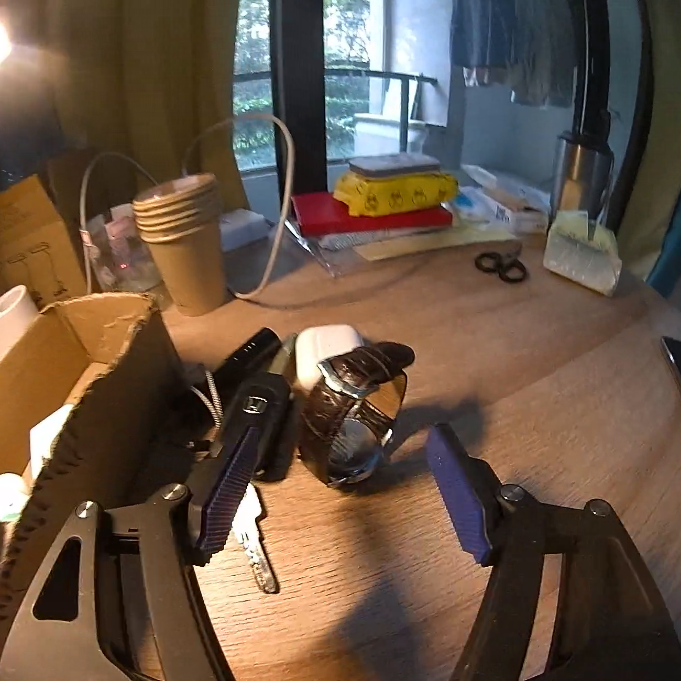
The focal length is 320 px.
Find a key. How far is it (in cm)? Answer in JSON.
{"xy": [246, 530], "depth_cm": 13.5}
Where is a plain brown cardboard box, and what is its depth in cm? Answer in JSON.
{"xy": [118, 332], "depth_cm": 19.1}
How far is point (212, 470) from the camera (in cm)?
8.3
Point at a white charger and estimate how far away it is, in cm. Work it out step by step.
Position in the image: (316, 343)
Edge pixels: (296, 369), (347, 324)
Span in pixels = sqrt((347 - 296)**2 + (369 - 324)**2) = 68 px
Actual span ~ 4.6 cm
Distance = focal length * actual span / span in pixels = 320 * 4.6 / 68 = 21.6 cm
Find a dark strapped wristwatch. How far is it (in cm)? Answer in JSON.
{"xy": [345, 415], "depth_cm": 12.5}
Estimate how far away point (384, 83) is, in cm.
169.1
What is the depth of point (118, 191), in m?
0.290
